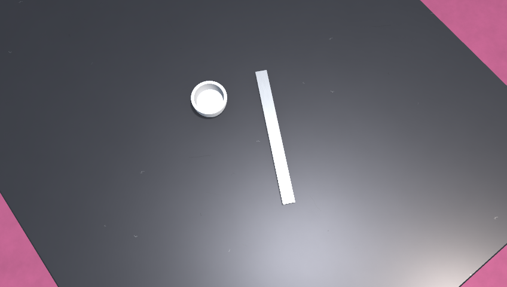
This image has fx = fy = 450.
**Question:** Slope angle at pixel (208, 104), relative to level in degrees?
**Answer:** ~0°

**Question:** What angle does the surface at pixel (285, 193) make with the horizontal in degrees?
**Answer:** ~0°

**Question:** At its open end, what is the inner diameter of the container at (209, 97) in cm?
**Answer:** ~3.8 centimetres

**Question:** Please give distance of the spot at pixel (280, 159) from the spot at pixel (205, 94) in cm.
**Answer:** ~13.0 centimetres

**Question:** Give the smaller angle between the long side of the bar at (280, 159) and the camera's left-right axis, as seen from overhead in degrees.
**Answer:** ~79°

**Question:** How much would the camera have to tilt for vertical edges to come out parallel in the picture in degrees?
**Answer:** ~73°

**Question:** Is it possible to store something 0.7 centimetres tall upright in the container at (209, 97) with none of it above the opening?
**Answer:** yes

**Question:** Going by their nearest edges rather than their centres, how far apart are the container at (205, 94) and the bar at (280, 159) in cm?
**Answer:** ~4.4 centimetres

